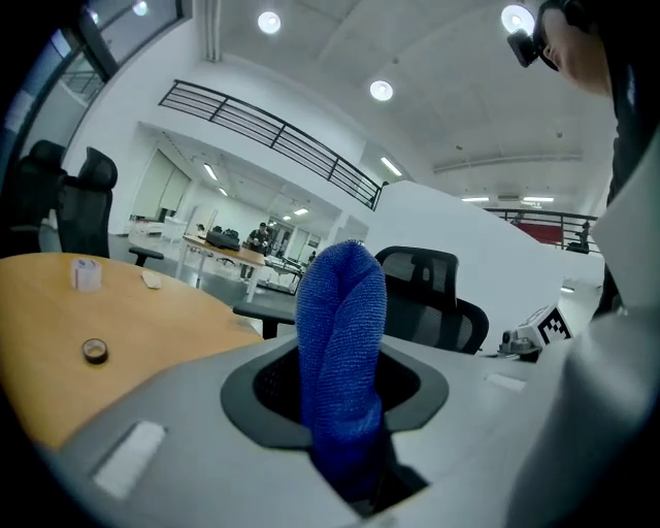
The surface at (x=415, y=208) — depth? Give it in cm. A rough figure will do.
About 308 cm.
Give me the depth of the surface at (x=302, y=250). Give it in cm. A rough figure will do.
About 746 cm.
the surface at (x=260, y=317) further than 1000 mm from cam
No.
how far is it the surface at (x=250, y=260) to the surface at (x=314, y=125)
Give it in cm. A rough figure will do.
About 377 cm.
